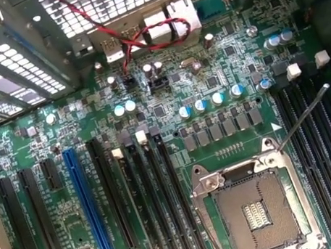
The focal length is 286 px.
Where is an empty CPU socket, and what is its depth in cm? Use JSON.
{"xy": [261, 218], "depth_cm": 21.6}
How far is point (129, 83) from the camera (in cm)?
21.0
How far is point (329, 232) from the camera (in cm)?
21.0
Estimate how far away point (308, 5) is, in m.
0.207
